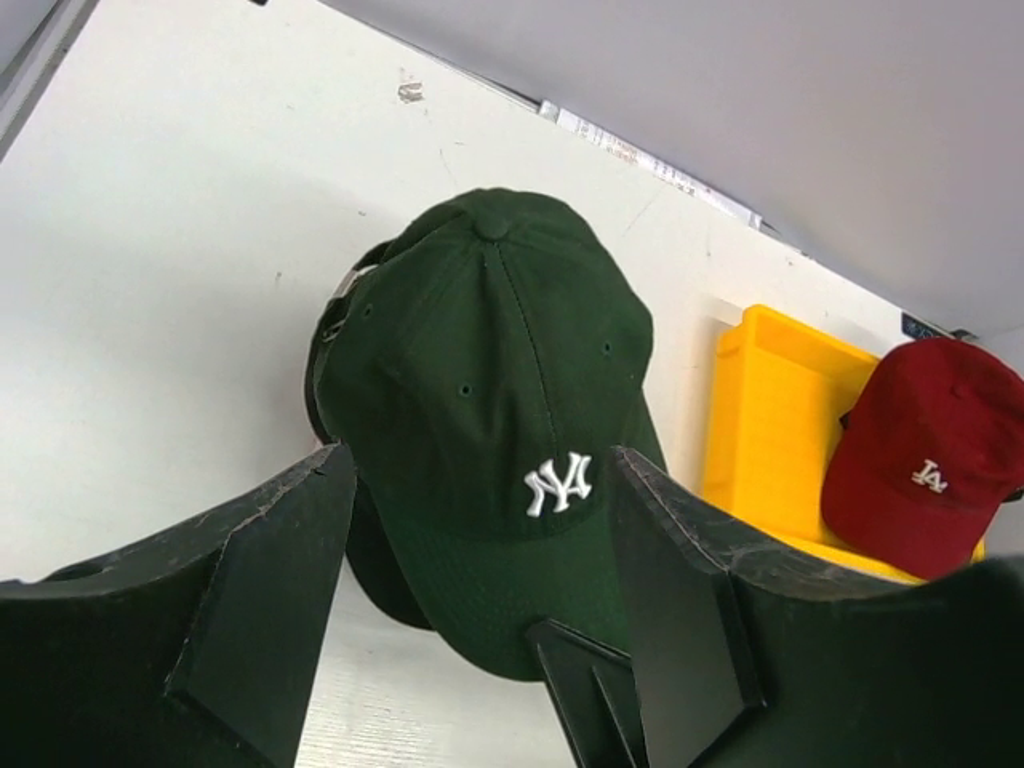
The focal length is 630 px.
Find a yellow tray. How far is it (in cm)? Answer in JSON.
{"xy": [788, 380], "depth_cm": 74.8}
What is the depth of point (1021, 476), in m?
0.629
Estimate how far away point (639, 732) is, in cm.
29.6
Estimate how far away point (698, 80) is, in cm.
64.7
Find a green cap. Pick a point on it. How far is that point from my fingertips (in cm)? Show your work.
Where the fingertips would meet: pixel (477, 460), depth ≈ 14.9 cm
Green cap: pixel (482, 367), depth ≈ 27.8 cm
Ahead = object depth - fingertip depth = 27.8 - 14.9 = 12.9 cm
Right of the fingertips ≈ -0.2 cm
Down from the fingertips ≈ -2.7 cm
Distance = √(ahead² + right² + down²) = √(12.9² + (-0.2)² + (-2.7)²) = 13.2 cm
